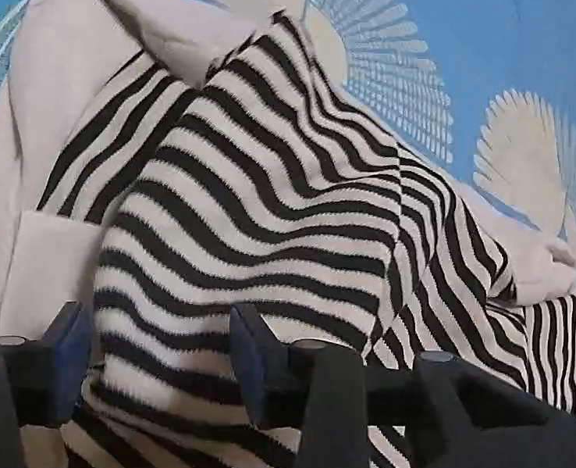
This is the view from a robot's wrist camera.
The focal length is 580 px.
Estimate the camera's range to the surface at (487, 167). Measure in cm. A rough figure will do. 44cm
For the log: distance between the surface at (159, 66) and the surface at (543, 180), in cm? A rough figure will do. 37cm
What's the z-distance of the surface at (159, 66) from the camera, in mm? 260mm
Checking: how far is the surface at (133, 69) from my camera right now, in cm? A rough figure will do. 25cm
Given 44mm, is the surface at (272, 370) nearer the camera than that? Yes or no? No
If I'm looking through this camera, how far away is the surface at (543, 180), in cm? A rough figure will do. 49cm
